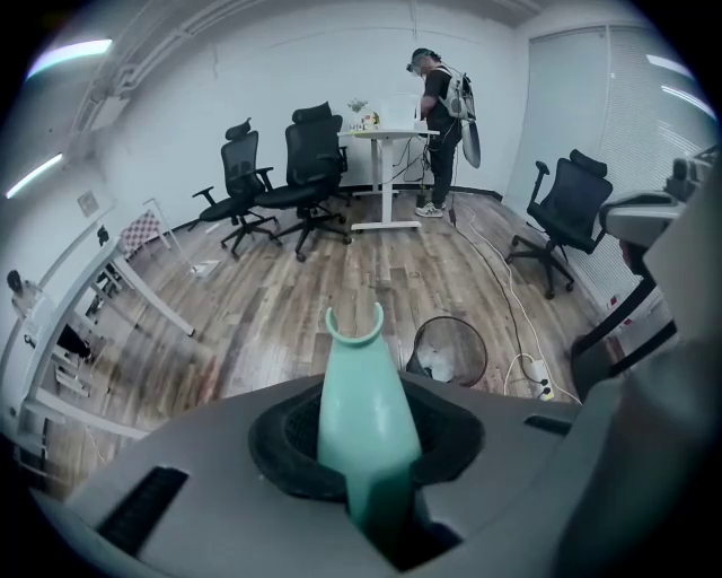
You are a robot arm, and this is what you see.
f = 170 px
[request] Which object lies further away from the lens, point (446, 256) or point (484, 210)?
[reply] Probably point (484, 210).
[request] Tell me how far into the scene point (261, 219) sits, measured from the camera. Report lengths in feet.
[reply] Point (261, 219) sits about 5.1 feet away.
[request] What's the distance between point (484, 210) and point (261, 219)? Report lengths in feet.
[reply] About 8.4 feet apart.
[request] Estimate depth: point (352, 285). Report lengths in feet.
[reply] That's 3.4 feet.
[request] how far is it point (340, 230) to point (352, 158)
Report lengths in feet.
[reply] Close to 4.6 feet.
